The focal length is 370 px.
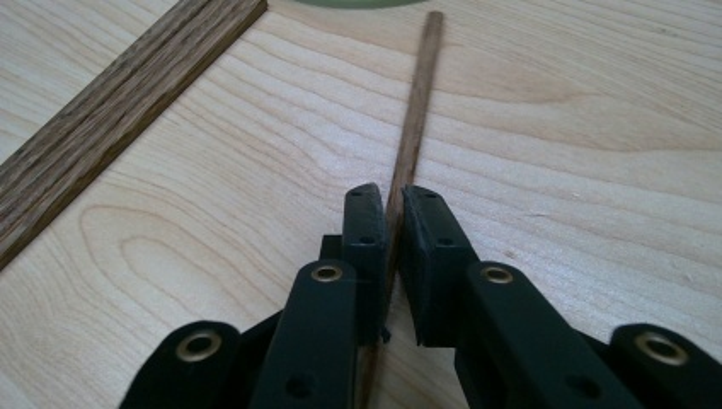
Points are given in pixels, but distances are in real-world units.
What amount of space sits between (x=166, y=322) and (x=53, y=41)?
14.7cm

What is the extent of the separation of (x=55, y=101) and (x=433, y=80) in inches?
6.02

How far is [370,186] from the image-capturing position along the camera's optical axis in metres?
0.103

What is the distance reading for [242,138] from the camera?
135 millimetres

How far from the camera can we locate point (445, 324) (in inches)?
3.14

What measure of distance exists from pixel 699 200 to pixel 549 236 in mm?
48

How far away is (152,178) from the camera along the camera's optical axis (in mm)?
131

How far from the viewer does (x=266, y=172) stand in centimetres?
12.8

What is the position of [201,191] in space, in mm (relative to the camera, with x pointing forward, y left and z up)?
(127, 54, 5)

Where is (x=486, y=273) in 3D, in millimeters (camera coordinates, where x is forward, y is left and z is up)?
(73, -25, -13)

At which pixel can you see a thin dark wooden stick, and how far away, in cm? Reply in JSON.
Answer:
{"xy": [412, 120], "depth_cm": 13.2}

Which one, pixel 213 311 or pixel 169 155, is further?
pixel 169 155

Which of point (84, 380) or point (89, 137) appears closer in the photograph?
point (84, 380)

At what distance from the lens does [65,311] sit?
11.2cm

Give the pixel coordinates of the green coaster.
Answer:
(341, 2)

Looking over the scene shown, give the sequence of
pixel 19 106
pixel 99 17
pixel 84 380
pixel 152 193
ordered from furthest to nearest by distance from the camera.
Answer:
1. pixel 99 17
2. pixel 19 106
3. pixel 152 193
4. pixel 84 380

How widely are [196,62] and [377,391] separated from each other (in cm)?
13.7

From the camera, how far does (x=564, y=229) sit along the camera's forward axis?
0.367 ft

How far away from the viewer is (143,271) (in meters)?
0.116
